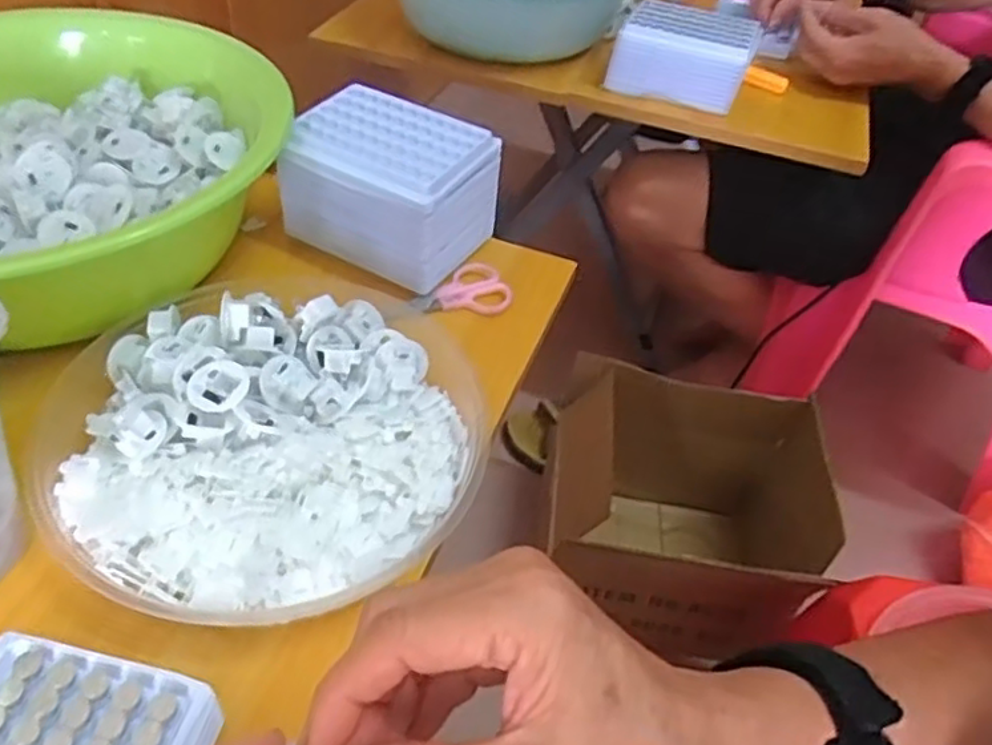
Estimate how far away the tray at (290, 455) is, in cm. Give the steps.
Opposite edges: (33, 455), (487, 455)
Physical size ≈ 24.4 cm
Size in pixels = 487 − 33 = 454 px
Focal length ≈ 780 px
Depth = focal length × physical size / size in pixels = 780 × 24.4 / 454 = 41.9 cm
